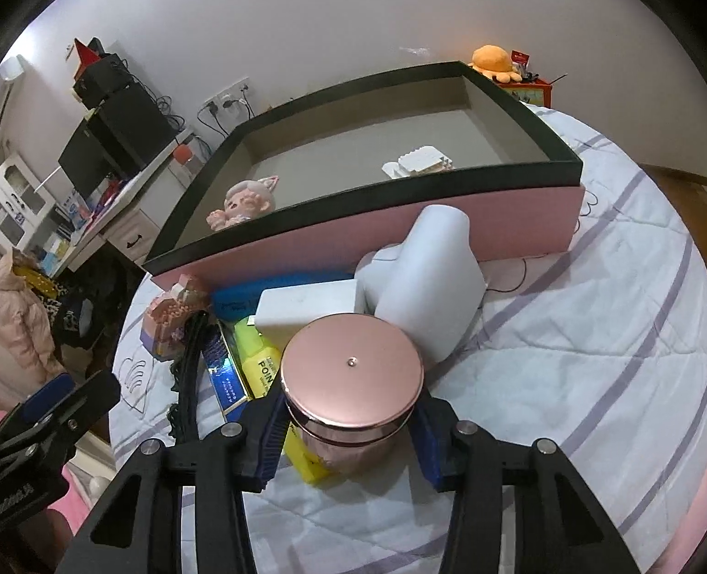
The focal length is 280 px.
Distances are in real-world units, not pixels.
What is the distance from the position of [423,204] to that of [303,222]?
58 mm

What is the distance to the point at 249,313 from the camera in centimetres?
17.0

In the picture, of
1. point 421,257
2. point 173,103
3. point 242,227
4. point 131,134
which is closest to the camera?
point 421,257

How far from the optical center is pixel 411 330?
0.101 metres

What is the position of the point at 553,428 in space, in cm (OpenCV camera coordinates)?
(8.4, 5.7, 8.5)

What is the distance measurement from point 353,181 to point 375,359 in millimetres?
173

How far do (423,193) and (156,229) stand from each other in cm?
105.3

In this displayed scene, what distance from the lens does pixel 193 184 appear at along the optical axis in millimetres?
228

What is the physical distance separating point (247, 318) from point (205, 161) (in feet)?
4.271

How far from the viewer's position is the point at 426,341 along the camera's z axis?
4.11 inches

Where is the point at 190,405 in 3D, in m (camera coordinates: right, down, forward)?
(-0.101, 0.072, 0.142)

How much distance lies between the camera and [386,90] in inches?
10.24

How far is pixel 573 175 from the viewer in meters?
0.094

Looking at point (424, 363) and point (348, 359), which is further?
point (424, 363)

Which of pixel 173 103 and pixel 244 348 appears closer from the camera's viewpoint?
pixel 244 348

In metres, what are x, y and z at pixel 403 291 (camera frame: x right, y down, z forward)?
(0.018, 0.001, 0.103)

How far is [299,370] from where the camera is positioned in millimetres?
86

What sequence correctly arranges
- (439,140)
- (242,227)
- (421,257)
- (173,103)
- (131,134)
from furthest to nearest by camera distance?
(173,103)
(131,134)
(439,140)
(242,227)
(421,257)

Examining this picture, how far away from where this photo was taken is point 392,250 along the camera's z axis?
125 millimetres

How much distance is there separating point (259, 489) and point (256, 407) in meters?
0.029

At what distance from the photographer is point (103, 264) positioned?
3.993ft

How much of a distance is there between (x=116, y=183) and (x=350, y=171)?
4.615 ft

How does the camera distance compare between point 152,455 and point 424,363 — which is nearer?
point 152,455
